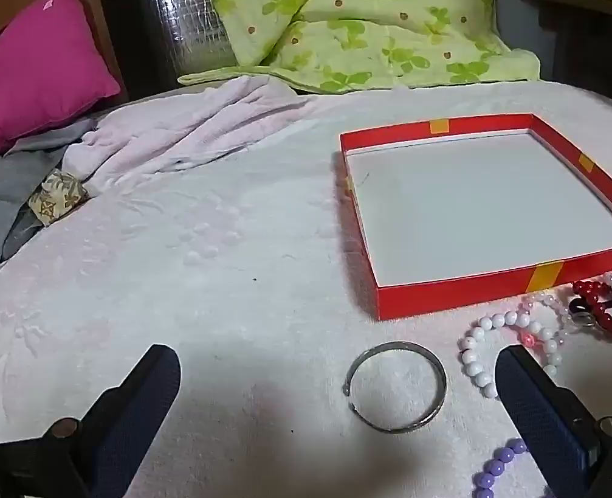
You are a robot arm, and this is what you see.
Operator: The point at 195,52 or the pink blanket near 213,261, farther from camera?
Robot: the point at 195,52
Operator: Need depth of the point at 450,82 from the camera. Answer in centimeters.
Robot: 64.4 cm
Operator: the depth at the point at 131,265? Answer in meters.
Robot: 0.371 m
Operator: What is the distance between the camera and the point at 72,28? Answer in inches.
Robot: 24.3 in
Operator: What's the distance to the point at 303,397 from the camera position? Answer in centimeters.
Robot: 22.4 cm
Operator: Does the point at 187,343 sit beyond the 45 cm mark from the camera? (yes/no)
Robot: no
